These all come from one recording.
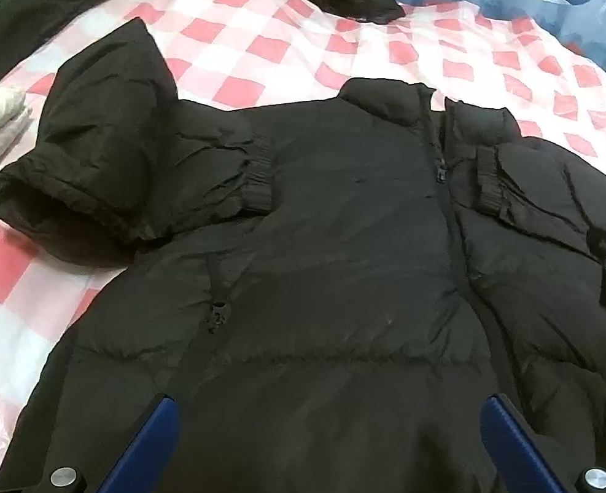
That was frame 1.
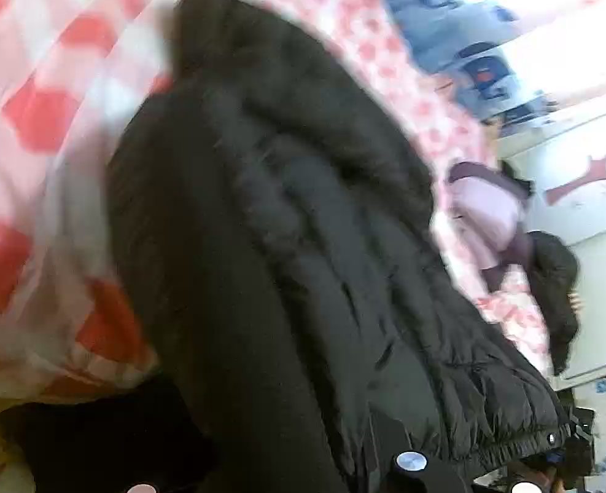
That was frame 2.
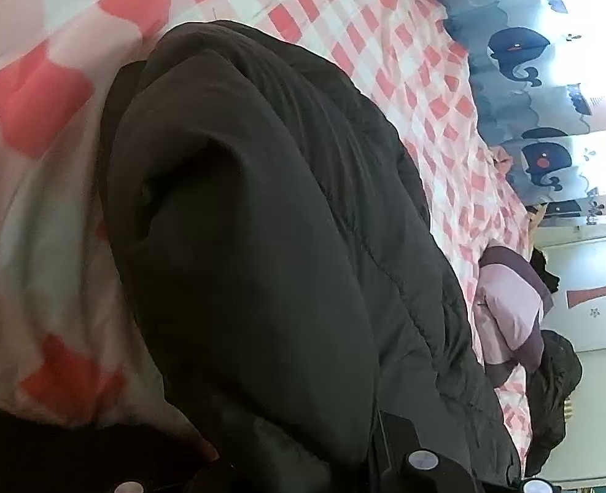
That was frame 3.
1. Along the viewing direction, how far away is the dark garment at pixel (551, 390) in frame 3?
1.192 m or so.
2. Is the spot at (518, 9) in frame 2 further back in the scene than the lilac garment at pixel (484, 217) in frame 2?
Yes
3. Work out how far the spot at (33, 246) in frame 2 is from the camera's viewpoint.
Maybe 0.179 m.
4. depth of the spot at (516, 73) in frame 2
It's roughly 1.430 m from the lens.
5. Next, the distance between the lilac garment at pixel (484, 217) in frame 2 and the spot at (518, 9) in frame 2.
Looks like 0.958 m.
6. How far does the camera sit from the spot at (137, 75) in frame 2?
Depth: 0.296 m.
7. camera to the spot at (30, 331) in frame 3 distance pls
That's 0.142 m.
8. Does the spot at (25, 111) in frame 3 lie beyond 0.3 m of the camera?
No
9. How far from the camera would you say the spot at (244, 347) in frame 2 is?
Roughly 0.080 m from the viewpoint.
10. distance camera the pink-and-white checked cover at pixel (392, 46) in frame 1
Roughly 0.619 m.
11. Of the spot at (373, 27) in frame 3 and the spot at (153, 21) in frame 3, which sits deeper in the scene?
The more distant is the spot at (373, 27) in frame 3.
